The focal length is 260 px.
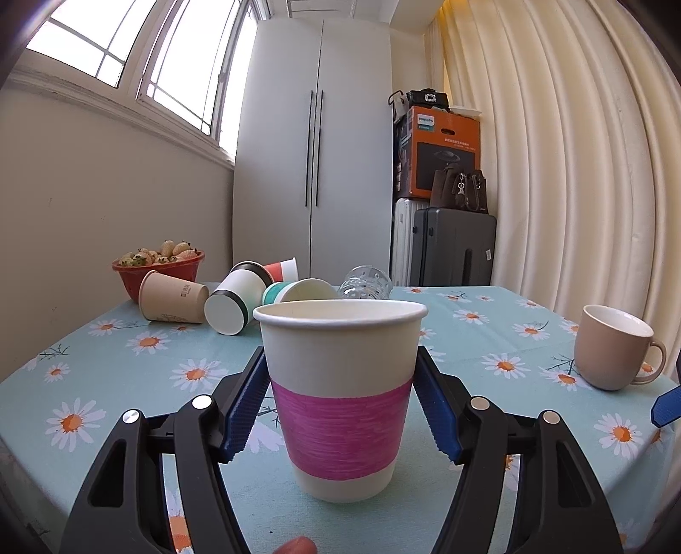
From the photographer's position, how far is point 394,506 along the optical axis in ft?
0.32

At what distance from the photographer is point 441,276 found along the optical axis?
1176 mm

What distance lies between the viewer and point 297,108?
1376mm

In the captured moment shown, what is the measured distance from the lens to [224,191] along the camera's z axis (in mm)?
1403

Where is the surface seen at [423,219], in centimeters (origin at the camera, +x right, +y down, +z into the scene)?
(40.4, -32.3, 123.8)

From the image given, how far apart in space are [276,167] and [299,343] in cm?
161.3

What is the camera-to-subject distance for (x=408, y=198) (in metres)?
1.39

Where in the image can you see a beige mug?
(613, 354)

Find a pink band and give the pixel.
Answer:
[341, 437]

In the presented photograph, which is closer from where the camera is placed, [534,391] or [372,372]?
[372,372]

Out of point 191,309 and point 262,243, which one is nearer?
point 191,309

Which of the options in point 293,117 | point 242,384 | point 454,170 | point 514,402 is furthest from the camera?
point 293,117

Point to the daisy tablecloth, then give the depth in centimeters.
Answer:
[490, 341], 28.6 centimeters

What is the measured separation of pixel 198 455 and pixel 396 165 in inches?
67.61

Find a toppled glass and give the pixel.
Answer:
(366,286)

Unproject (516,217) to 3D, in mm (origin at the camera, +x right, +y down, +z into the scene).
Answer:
(804, -313, 998)

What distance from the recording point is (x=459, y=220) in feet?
3.63

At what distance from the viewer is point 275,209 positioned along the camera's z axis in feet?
5.01

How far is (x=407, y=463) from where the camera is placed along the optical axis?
0.13 meters

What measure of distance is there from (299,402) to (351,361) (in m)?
0.03

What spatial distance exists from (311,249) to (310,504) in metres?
1.55
